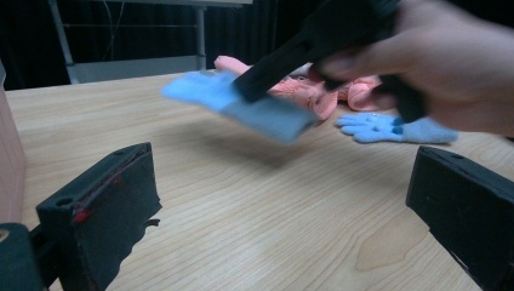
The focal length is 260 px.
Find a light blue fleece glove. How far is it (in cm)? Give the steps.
Location: (280, 120)
Opposite edges: (180, 77), (307, 128)
Size in the image = √((307 − 180)² + (128 − 77)²) = 137 px
Real size ≈ 13.0 cm
Distance = focal length × real size ÷ size in the image = 260 × 13.0 ÷ 137 = 24.7 cm
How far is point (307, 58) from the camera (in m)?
0.175
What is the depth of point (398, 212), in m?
0.198
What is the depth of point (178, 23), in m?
1.717
